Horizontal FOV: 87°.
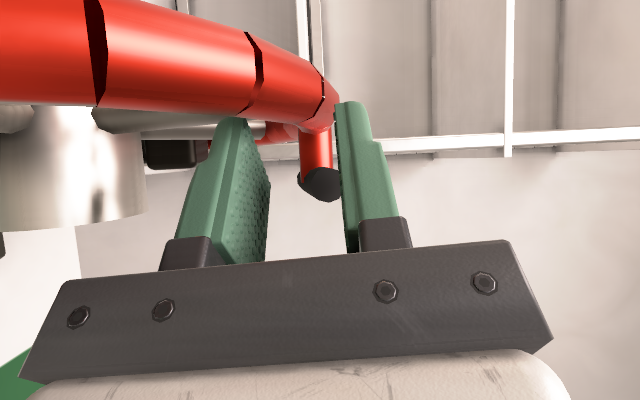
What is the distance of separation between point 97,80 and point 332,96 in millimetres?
77

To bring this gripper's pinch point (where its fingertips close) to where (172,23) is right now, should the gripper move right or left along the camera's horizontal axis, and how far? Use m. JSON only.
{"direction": "left", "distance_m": 0.021}

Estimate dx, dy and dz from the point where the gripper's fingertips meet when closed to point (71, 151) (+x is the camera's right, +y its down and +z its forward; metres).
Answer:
(-0.091, 0.000, 0.004)

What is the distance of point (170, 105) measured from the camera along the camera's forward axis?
0.074 meters

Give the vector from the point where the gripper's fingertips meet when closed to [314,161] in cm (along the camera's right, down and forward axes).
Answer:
(0.5, 0.0, 4.1)

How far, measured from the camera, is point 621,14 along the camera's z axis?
94.0 cm

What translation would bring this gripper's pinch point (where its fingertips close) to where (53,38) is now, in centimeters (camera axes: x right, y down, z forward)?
(-3.5, -0.6, -7.6)

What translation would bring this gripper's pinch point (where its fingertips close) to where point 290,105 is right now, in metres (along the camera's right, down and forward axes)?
(0.000, -0.008, -0.031)

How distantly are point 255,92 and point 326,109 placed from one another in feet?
0.086

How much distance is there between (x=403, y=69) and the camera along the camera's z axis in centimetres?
118.7

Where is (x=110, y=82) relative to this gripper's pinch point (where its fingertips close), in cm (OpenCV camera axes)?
(-3.0, -0.2, -6.8)

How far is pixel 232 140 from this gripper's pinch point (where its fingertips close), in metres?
0.029

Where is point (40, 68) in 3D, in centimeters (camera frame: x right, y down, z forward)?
(-4.5, -2.1, 5.4)

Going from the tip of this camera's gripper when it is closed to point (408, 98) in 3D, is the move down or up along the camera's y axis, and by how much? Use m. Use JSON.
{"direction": "up", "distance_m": 0.343}

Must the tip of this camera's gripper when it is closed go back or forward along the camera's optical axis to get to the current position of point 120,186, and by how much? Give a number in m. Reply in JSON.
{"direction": "forward", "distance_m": 0.020}

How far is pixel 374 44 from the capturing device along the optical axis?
1177mm

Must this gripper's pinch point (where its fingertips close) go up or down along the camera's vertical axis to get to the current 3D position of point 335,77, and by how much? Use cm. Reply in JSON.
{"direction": "up", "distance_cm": 41.4}

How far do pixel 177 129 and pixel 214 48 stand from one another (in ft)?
0.408

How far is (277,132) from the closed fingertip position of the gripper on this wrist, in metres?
0.088

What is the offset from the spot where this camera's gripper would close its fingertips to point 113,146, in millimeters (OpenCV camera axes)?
(-82, -4, 17)
